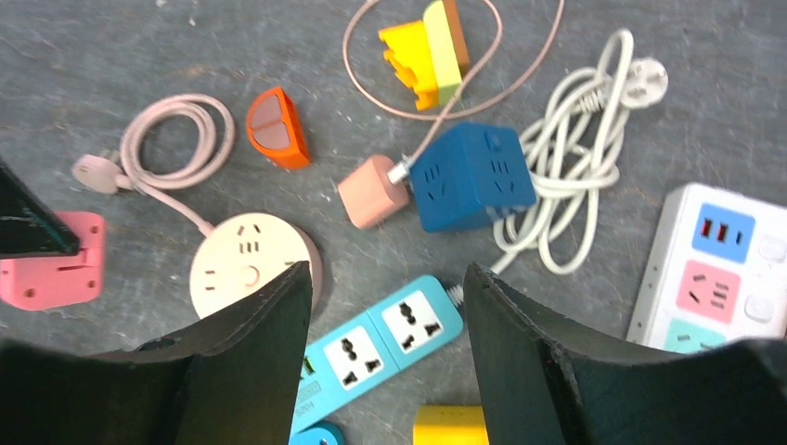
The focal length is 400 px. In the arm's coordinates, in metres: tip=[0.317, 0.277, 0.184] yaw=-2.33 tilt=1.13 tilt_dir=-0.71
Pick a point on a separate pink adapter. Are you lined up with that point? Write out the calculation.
Separate pink adapter: pixel (45, 282)
Going straight down, the gripper lands at: (413, 294)
Error right in the picture ≈ -0.240 m
Error up in the picture ≈ 0.006 m
Picture right, in the arm's axes = (cos(yaw), sin(yaw)) = (cos(-2.33), sin(-2.33)) = (-0.688, -0.725)
Picture up, in the arm's axes = (-sin(yaw), cos(yaw)) = (0.725, -0.688)
Move = error right * picture right + error up * picture up = -0.240 * (-0.688, -0.725) + 0.006 * (0.725, -0.688) = (0.169, 0.170) m
New position = tip + move = (0.317, 0.277) + (0.169, 0.170) = (0.486, 0.447) m
Length of the move = sqrt(0.169^2 + 0.170^2) = 0.240 m
Lined up (within 0.02 m)? 0.240 >= 0.02, so no
